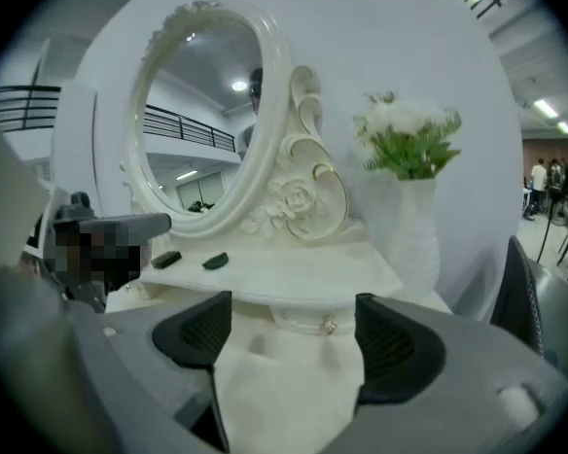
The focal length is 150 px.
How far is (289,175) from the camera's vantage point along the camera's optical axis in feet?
0.802

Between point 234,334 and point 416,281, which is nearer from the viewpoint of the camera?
point 416,281

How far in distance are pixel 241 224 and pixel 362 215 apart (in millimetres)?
237

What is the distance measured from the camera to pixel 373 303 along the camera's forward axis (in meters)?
0.063

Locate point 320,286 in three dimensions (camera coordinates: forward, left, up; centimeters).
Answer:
(17.6, -4.5, -7.5)

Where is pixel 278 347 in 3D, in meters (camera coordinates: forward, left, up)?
(0.183, 0.010, -0.177)

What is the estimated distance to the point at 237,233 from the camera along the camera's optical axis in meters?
0.309

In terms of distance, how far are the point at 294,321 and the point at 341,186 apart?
22.6 centimetres

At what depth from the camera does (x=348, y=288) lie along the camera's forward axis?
16.0 centimetres

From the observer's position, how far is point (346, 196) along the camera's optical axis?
0.752ft

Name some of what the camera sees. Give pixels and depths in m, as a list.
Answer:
- metal knob (327,326): 0.173 m

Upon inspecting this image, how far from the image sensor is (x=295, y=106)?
19.7cm

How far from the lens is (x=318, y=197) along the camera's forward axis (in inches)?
9.77

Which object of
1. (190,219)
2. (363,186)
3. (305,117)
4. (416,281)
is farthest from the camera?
(190,219)

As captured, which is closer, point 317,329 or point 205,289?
point 317,329

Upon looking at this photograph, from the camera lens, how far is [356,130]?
0.193 meters

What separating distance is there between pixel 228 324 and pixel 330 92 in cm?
35.1

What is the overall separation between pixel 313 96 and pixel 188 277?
385 millimetres
